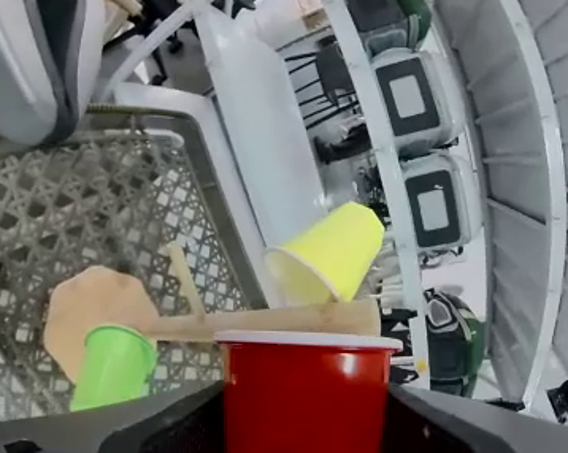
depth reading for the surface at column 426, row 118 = 62.0 centimetres
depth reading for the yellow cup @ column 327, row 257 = 14.1 centimetres
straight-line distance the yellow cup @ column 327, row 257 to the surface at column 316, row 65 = 219.1 centimetres
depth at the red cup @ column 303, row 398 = 5.6 centimetres
